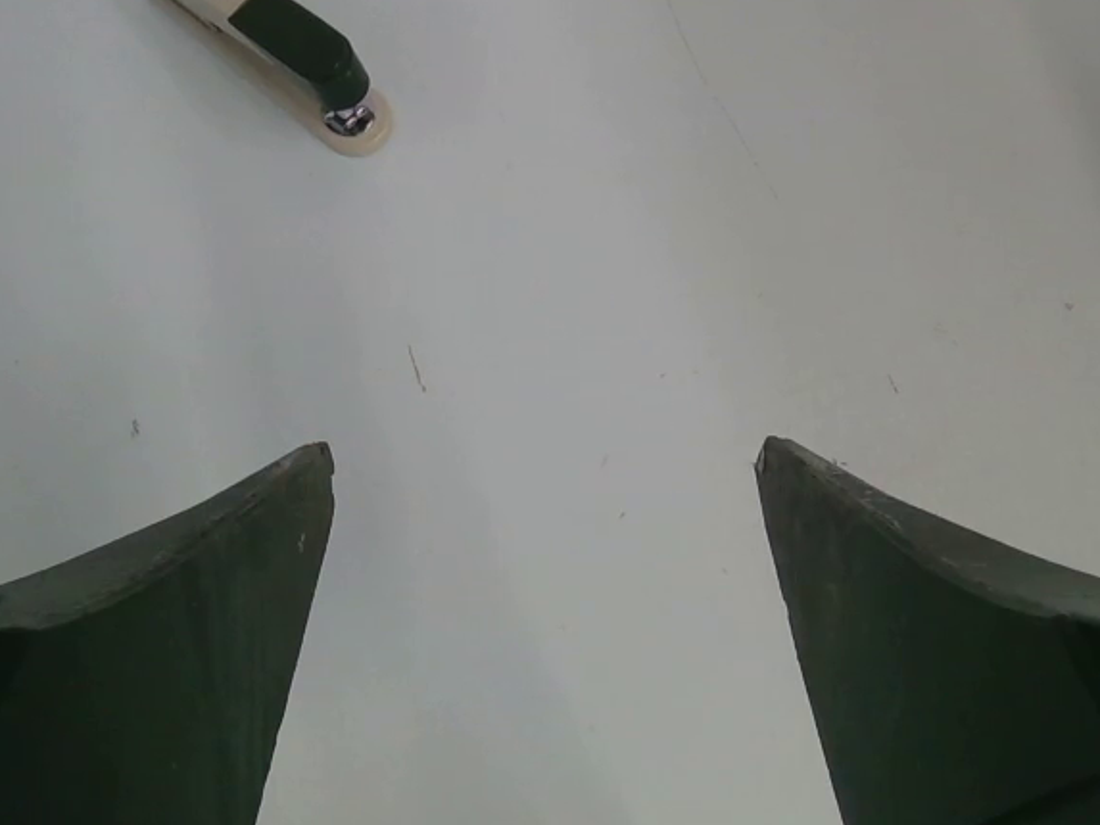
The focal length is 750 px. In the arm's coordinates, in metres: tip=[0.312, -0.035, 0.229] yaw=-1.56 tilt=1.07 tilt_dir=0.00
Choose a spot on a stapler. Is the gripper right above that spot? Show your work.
Stapler: pixel (304, 62)
Where the gripper would land: (548, 498)
Error right in the picture ≈ -0.110 m
Error up in the picture ≈ 0.197 m
Picture right, in the arm's axes = (cos(yaw), sin(yaw)) = (cos(-1.56), sin(-1.56)) = (0.011, -1.000)
Picture up, in the arm's axes = (-sin(yaw), cos(yaw)) = (1.000, 0.011)
Move = error right × picture right + error up × picture up = -0.110 × (0.011, -1.000) + 0.197 × (1.000, 0.011) = (0.196, 0.112) m
New position = tip + move = (0.312, -0.035) + (0.196, 0.112) = (0.508, 0.077) m
Length of the move = √(0.196² + 0.112²) = 0.226 m
Lined up (within 0.02 m)? 0.226 ≥ 0.02, so no
